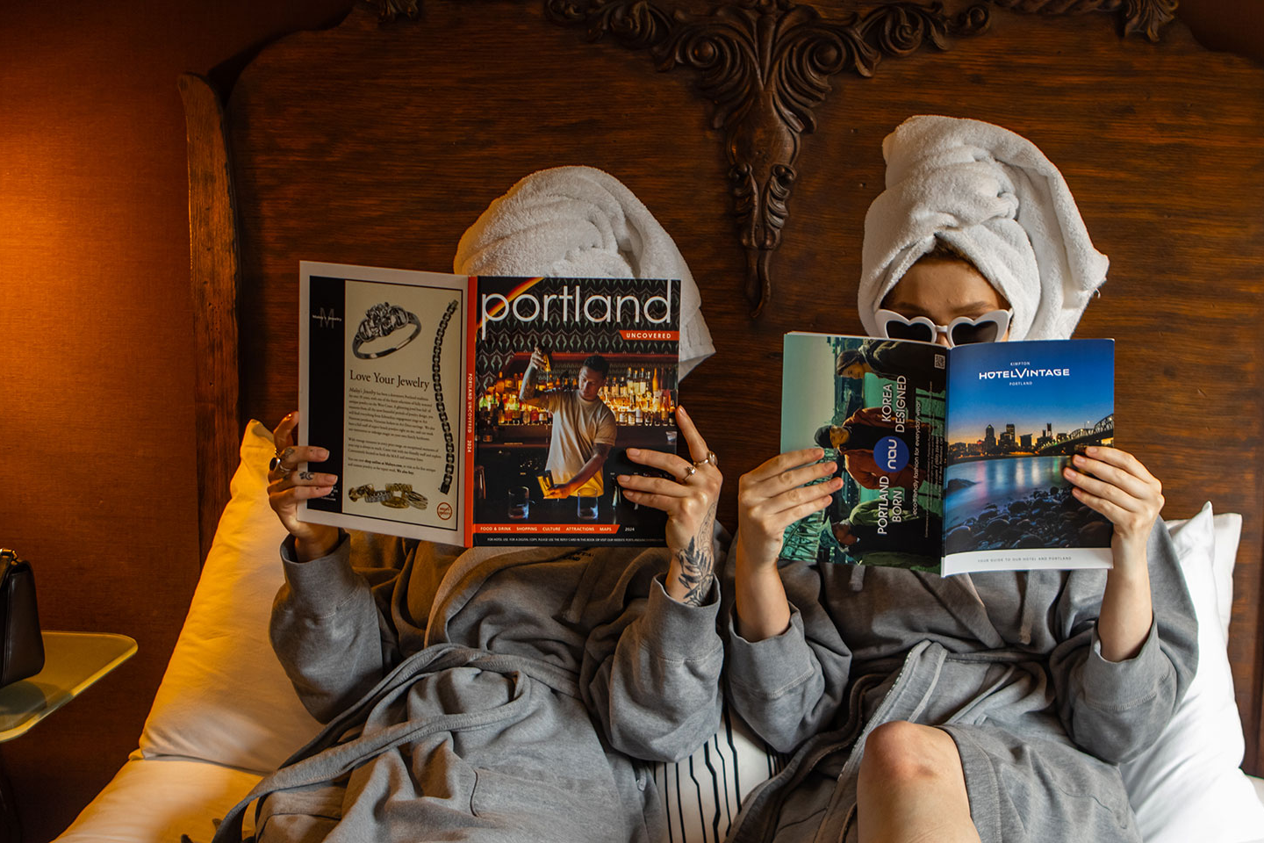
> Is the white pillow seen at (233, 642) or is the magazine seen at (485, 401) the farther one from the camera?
the white pillow
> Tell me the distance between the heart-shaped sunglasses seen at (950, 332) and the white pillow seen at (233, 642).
3.0ft
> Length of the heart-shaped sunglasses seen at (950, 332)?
0.4ft
